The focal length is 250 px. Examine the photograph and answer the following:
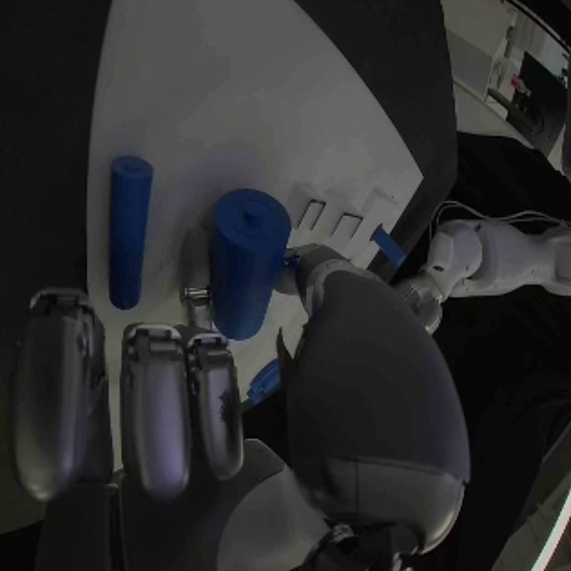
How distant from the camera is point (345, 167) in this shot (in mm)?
171

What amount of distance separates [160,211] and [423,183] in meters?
0.40

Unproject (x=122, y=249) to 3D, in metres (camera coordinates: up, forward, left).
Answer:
(0.011, 0.077, 0.059)

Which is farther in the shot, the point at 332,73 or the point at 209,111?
the point at 332,73

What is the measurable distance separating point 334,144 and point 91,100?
13.4 centimetres

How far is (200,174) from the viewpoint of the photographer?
9.9 centimetres

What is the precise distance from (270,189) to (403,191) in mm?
233

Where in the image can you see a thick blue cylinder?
(249,258)

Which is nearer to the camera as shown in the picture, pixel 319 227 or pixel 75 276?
pixel 75 276

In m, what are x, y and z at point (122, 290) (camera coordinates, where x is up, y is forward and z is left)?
(-0.001, 0.086, 0.067)

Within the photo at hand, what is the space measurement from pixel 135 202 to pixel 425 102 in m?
0.26

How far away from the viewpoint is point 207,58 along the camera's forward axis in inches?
2.80

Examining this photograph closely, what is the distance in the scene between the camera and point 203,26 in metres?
0.06

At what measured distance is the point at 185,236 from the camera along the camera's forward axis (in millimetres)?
112

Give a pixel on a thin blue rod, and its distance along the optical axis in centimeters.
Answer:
(131, 229), 7.4 centimeters

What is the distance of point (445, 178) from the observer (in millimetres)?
457

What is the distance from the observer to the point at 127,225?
0.07 m

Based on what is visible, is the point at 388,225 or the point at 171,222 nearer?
the point at 171,222

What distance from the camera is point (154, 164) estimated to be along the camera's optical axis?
0.08 m
